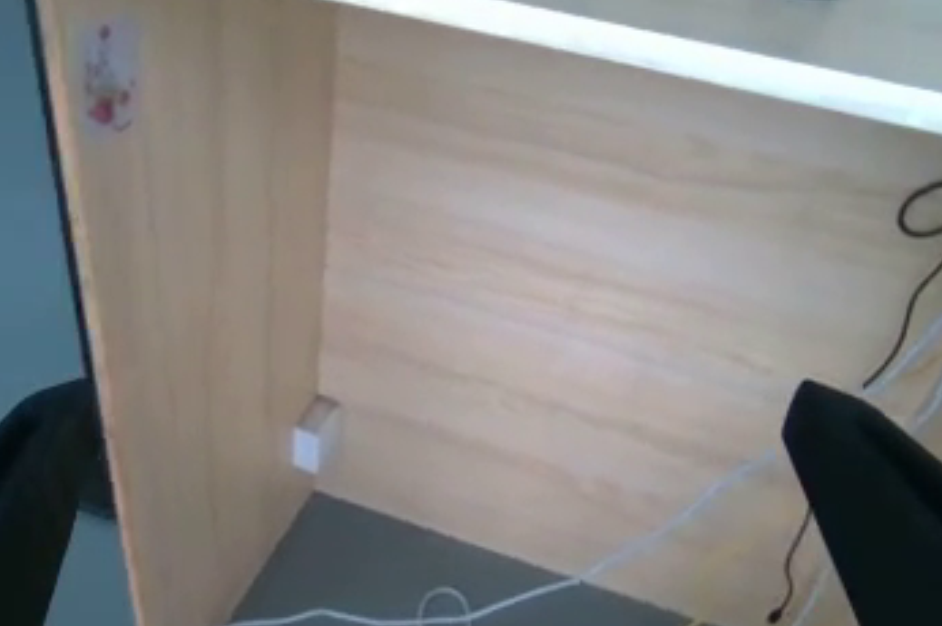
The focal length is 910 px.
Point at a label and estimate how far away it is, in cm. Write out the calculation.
Location: (107, 42)
Endpoints: (110, 20), (110, 134)
Size in the image = 134 - 20 = 114 px
Physical size ~ 7.7 cm
Distance from the camera = focal length * physical size / size in the image = 910 * 7.7 / 114 = 61.5 cm
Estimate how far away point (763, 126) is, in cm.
89.0
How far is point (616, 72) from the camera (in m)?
0.906
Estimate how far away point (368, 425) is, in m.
1.324
